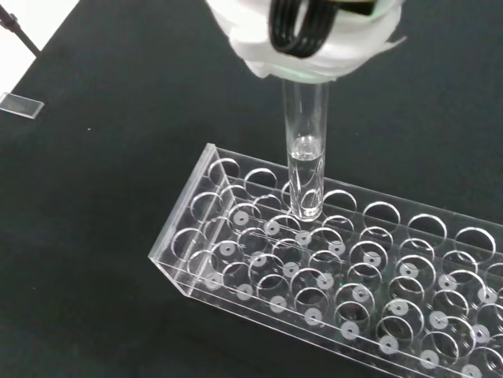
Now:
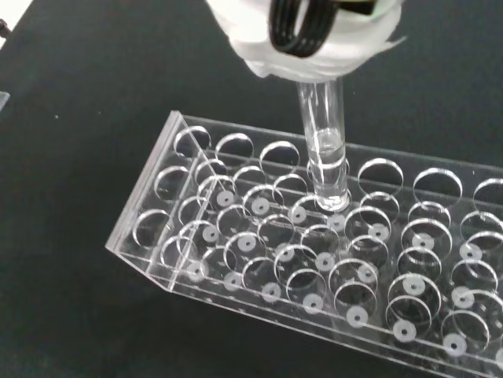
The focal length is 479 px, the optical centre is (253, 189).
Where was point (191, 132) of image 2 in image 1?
[221, 162]
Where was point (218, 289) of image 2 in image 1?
[231, 297]
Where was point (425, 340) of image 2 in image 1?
[406, 354]
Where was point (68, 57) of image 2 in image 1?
[102, 75]
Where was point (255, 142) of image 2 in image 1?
[278, 176]
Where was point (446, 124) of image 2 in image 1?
[435, 170]
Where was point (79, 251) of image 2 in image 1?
[108, 254]
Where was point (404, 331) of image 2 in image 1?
[389, 346]
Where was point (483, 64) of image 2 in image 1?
[471, 120]
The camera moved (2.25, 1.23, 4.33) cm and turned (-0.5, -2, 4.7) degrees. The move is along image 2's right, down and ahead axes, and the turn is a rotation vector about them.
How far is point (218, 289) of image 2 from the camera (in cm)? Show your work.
Same point in image 1: (231, 297)
Lens distortion: small
Corrected for the turn = (231, 297) rotated by (0.5, 2, -4.7) degrees = (256, 293)
Shift in x = 256 - 218 = 38 px
Pixels from centre = 256 - 253 = 3 px
Depth = (focal length · move right - pixels from centre · move ahead) / shift = (479 · 2.25 - 3 · 4.33) / 38 = (1077.75 - 12.99) / 38 = 1064.76 / 38 = 28.0 cm
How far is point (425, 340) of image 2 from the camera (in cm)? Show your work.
Same point in image 1: (406, 354)
Lens distortion: small
Corrected for the turn = (406, 354) rotated by (0.5, 2, -4.7) degrees = (437, 337)
Shift in x = 437 - 425 = 12 px
Pixels from centre = 437 - 253 = 184 px
Depth = (focal length · move right - pixels from centre · move ahead) / shift = (479 · 2.25 - 184 · 4.33) / 12 = (1077.75 - 796.72) / 12 = 281.03 / 12 = 23.4 cm
